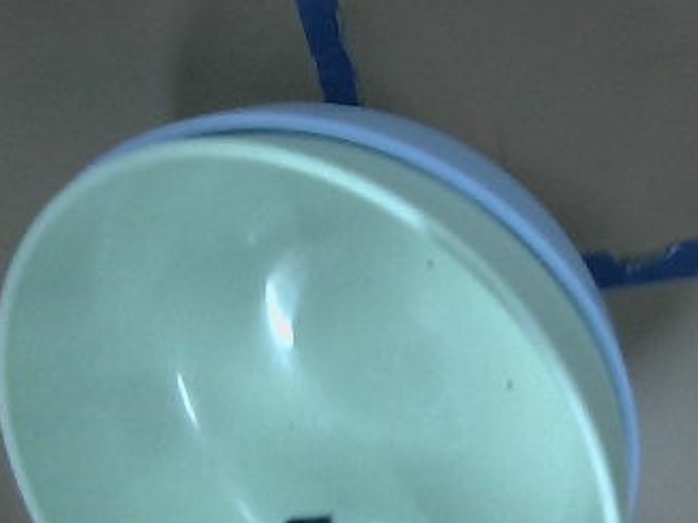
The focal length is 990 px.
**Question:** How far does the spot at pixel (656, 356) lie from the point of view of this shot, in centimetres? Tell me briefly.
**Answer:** Seen from the camera, the spot at pixel (656, 356) lies at a depth of 23.9 cm.

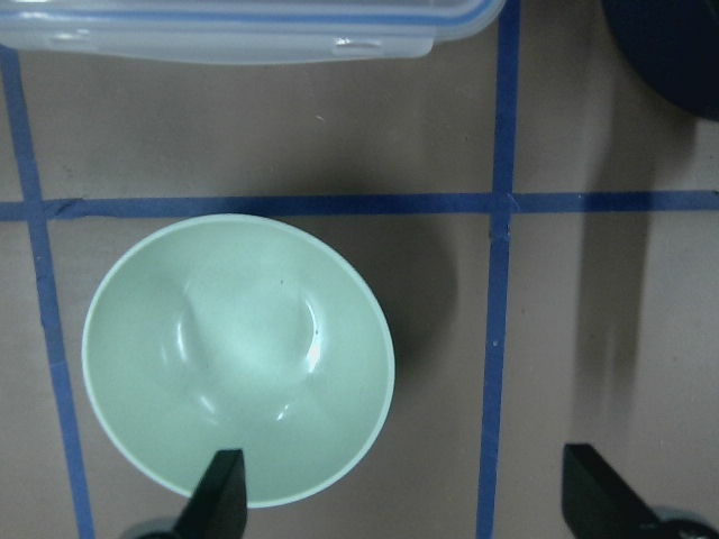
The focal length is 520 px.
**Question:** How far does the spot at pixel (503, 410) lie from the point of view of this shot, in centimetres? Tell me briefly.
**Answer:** Seen from the camera, the spot at pixel (503, 410) lies at a depth of 28.6 cm.

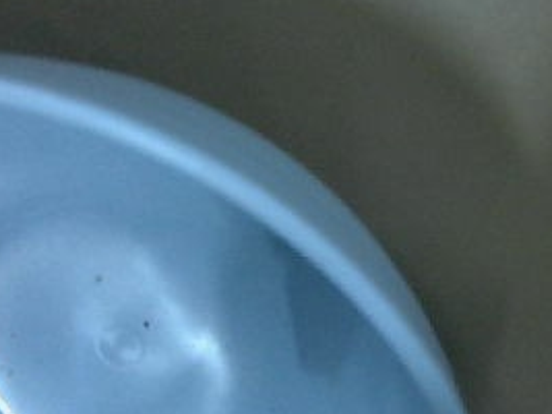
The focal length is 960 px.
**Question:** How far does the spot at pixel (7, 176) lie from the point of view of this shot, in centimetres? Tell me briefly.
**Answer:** Seen from the camera, the spot at pixel (7, 176) lies at a depth of 17.1 cm.

